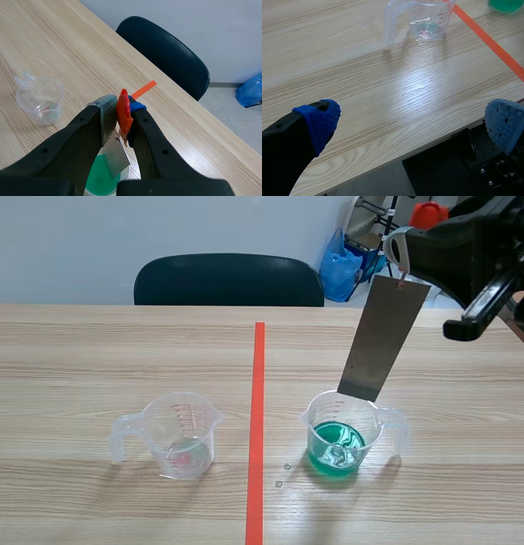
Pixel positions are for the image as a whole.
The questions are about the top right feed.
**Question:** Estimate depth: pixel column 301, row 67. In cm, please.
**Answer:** 34.5 cm

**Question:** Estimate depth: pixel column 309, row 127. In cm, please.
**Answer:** 8.5 cm

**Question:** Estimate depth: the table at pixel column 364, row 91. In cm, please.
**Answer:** 30.8 cm

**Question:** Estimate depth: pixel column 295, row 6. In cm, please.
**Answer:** 44.8 cm

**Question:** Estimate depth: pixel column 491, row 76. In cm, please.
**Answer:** 30.7 cm

